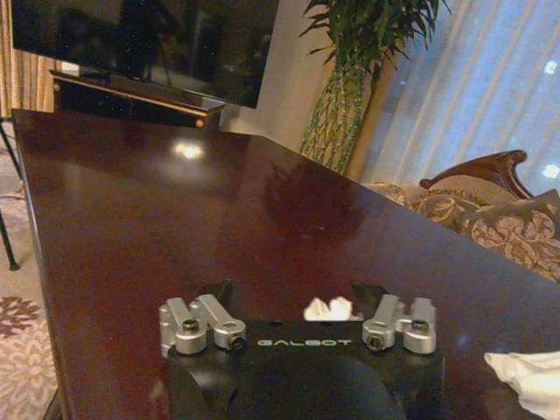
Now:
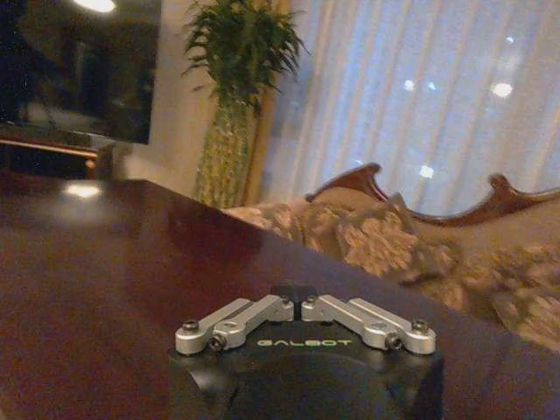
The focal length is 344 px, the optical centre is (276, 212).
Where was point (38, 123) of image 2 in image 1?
[158, 81]
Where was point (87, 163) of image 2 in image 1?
[197, 122]
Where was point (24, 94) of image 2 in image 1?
[150, 52]
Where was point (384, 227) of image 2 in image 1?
[528, 229]
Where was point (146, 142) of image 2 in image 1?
[254, 106]
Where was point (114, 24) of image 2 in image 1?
out of view
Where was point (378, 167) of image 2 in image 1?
[524, 156]
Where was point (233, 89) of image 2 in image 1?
[354, 53]
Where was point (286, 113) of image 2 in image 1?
[406, 86]
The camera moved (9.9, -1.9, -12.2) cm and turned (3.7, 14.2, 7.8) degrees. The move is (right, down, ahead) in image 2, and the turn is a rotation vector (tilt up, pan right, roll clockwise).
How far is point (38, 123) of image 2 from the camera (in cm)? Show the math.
Match in image 1: (158, 81)
Lens distortion: small
Without the rotation = (158, 81) rotated by (-3.7, -14.2, -7.8) degrees = (38, 115)
Parallax in y = 115 - 123 = -8 px, too small to triangulate
Estimated depth ≈ 216.5 cm
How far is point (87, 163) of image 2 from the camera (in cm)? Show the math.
Match in image 1: (197, 122)
Lens distortion: small
Without the rotation = (197, 122) rotated by (-3.7, -14.2, -7.8) degrees = (90, 156)
Parallax in y = 156 - 163 = -7 px, too small to triangulate
Estimated depth ≈ 217.9 cm
